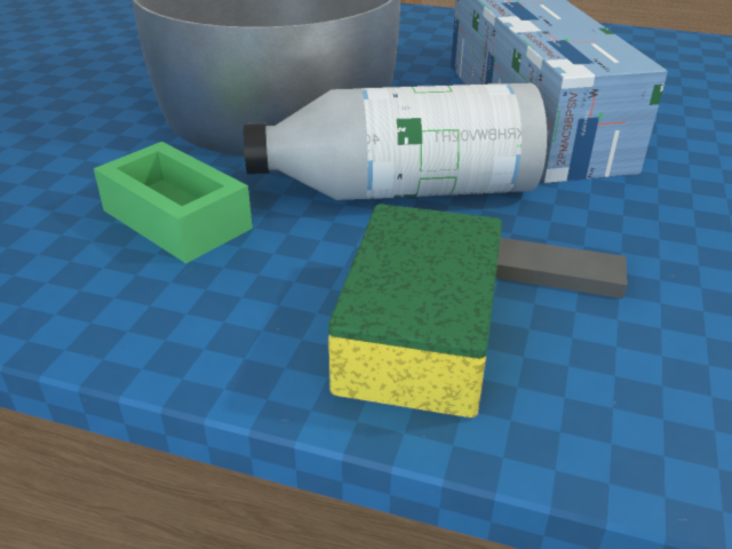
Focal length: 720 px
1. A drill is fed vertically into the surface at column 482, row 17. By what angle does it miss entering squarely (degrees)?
90
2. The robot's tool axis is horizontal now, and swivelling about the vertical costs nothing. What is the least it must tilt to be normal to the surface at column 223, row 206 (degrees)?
0
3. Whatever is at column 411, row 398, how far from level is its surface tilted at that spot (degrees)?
90
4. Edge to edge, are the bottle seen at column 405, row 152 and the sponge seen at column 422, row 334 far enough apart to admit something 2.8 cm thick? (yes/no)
yes
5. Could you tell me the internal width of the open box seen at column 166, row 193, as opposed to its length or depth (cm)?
2.9
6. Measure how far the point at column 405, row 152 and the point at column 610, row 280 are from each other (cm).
13.1
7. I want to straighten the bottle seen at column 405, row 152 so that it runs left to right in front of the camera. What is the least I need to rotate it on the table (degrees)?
6
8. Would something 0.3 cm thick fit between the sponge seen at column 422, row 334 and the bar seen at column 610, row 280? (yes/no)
yes
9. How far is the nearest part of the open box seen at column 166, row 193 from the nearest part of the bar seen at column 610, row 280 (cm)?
13.6
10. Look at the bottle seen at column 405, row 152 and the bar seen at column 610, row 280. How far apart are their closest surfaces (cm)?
4.1
